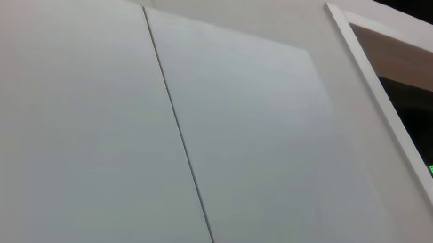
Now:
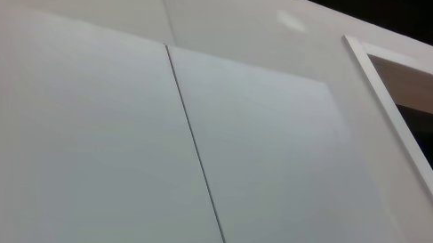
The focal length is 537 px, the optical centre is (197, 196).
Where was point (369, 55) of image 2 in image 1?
[351, 24]
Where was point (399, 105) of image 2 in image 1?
[380, 77]
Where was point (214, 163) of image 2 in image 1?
[194, 132]
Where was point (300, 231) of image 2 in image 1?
[280, 203]
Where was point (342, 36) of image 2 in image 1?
[324, 4]
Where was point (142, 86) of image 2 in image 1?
[119, 51]
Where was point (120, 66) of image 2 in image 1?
[95, 29]
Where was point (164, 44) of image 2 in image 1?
[141, 5]
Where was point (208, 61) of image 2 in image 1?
[188, 27]
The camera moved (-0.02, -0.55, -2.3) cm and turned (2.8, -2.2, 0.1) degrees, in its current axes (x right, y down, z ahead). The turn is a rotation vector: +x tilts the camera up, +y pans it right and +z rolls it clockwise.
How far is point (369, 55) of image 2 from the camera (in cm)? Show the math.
Match in image 1: (351, 24)
Lens distortion: small
Without the rotation = (351, 24) rotated by (-2.8, 2.2, -0.1) degrees = (371, 50)
Shift in y = 50 - 55 = -5 px, too small to triangulate
Estimated depth ≈ 150.1 cm
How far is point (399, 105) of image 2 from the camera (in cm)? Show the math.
Match in image 1: (380, 77)
Lens distortion: small
Without the rotation = (380, 77) rotated by (-2.8, 2.2, -0.1) degrees = (401, 102)
Shift in y = 102 - 105 = -3 px, too small to triangulate
Estimated depth ≈ 172.8 cm
